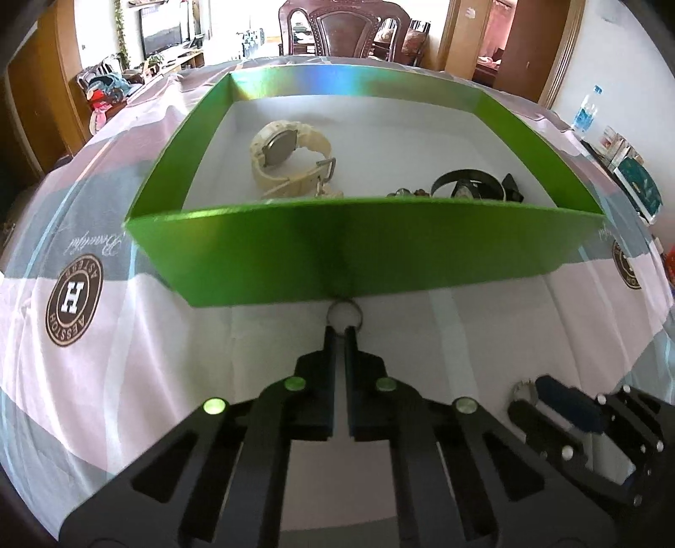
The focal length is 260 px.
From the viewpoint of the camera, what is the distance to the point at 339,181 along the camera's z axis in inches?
7.62

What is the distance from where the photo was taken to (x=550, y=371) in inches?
4.78

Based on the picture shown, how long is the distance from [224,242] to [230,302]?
53mm

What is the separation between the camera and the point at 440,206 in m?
0.086

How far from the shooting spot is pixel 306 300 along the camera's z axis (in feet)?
0.456

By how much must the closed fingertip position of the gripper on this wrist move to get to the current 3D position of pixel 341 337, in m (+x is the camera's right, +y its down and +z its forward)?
(0.002, 0.001, 0.000)

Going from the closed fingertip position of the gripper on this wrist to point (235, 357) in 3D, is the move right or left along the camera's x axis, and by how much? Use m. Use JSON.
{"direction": "left", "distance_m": 0.052}

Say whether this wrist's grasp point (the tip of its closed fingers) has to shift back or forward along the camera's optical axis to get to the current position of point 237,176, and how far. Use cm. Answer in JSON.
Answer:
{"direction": "forward", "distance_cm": 5.9}

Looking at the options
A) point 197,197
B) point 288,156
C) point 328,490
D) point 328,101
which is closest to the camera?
point 328,490

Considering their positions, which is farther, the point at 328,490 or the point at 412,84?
the point at 412,84

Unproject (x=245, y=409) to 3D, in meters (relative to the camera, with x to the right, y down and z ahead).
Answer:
(-0.030, 0.046, 0.071)

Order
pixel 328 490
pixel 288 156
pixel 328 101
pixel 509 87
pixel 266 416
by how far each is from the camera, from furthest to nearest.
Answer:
pixel 509 87 → pixel 328 101 → pixel 288 156 → pixel 328 490 → pixel 266 416

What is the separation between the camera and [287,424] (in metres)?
0.064

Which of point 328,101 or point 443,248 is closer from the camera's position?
point 443,248

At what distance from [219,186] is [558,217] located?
22.7 centimetres

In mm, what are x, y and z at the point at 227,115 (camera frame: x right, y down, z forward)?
(-101, -138, 191)

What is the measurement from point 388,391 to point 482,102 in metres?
0.304

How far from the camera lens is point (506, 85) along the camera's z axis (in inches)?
78.08

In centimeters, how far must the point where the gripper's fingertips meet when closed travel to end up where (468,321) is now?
7.9

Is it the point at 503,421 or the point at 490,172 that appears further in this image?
the point at 490,172

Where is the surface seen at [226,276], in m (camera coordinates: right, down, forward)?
(-0.049, 0.004, 0.108)

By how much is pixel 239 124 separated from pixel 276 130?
0.089 meters

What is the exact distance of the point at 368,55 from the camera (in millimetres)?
680

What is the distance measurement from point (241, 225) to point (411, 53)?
2659 mm

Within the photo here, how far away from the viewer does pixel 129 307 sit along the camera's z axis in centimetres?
12.6

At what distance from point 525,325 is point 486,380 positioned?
5.3 centimetres

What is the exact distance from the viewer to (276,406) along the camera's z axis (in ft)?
0.217
